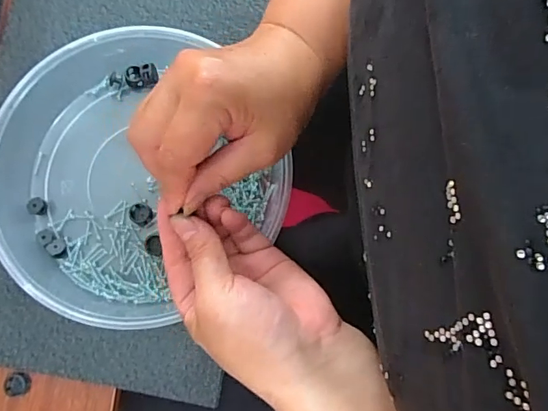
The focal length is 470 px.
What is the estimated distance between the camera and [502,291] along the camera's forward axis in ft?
0.431

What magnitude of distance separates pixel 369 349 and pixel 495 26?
177 mm

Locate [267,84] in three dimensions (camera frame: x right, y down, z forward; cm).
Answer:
(-0.3, -6.3, 24.3)

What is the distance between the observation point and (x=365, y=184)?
0.197 meters

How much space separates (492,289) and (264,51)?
17.7 centimetres

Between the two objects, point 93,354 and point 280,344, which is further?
point 93,354

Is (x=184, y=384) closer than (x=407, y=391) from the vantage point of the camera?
No

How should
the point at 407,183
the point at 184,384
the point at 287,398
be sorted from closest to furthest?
the point at 407,183 < the point at 287,398 < the point at 184,384

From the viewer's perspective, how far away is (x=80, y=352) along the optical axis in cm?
36.9

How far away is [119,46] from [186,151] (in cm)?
19.1

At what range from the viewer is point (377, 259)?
0.190 meters

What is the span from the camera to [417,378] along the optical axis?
0.569 ft

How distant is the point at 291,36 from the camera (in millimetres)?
266

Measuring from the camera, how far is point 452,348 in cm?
15.3

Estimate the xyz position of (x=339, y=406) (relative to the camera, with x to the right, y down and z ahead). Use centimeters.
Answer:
(3.3, 10.1, 23.5)

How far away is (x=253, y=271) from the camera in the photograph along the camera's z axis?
0.291 m

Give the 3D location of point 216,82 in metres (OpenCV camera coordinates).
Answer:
(-0.028, -0.060, 0.230)

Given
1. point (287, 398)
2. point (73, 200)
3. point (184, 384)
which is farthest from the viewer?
point (73, 200)

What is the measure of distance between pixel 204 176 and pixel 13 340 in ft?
0.788

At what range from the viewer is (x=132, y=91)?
1.335 ft

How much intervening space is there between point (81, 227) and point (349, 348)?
24.2cm

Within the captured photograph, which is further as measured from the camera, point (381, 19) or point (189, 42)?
point (189, 42)

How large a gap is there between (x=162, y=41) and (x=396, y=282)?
29.4cm
